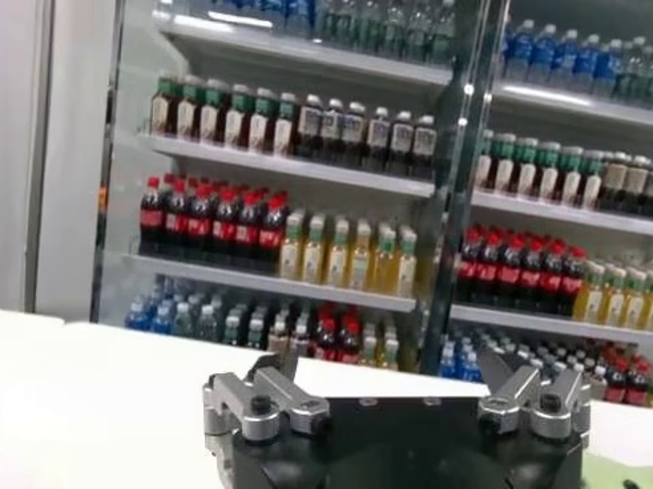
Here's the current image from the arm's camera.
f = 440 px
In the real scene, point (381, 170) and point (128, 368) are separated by 0.98 m, point to point.
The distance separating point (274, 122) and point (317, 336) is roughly 0.67 m.
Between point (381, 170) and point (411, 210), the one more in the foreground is point (381, 170).
